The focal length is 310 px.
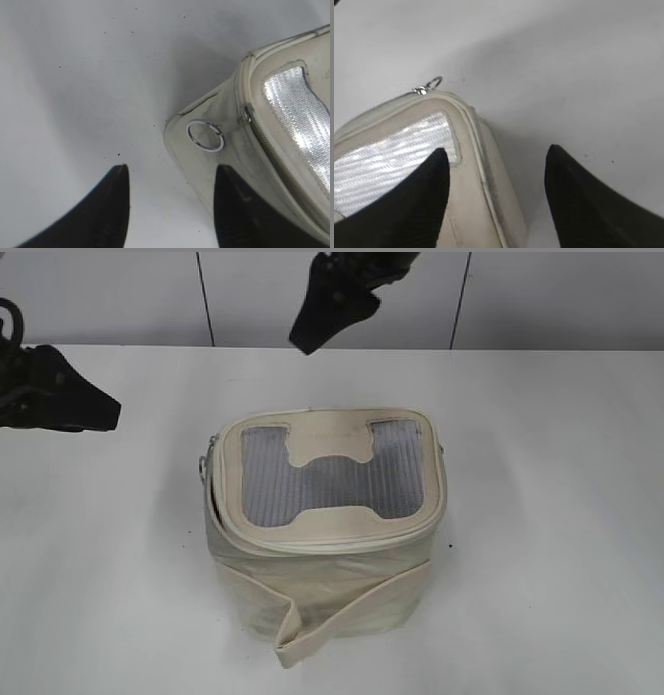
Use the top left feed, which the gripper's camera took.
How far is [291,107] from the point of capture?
0.205 metres

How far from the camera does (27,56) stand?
0.942 feet

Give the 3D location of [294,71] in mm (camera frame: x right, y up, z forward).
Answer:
(89, 36, 209)

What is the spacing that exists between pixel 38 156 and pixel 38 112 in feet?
0.133

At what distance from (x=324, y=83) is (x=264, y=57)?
5.6 centimetres

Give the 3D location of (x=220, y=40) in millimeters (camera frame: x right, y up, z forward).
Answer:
(69, 103, 374)

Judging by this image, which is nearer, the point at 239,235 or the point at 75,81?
the point at 239,235

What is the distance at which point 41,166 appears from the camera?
0.882 ft

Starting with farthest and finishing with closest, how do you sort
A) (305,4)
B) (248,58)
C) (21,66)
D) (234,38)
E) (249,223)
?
(305,4) → (234,38) → (21,66) → (248,58) → (249,223)

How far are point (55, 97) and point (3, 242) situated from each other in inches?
4.92

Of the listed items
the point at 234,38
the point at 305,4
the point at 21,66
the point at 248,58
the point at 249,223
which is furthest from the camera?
the point at 305,4

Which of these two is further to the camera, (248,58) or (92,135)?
(92,135)

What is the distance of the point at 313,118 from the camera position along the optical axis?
0.687ft

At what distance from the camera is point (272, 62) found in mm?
199

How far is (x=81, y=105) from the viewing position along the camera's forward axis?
0.963 feet

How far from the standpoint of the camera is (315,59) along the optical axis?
217 mm

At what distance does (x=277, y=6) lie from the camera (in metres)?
0.425

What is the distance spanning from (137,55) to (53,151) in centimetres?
13.1

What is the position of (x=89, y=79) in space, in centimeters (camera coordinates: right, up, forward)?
(-7.5, 4.4, 30.2)

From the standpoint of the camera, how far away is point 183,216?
0.990ft

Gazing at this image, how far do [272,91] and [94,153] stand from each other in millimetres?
168

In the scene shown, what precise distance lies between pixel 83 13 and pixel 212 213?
0.791 feet

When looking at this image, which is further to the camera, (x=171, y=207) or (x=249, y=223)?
(x=171, y=207)
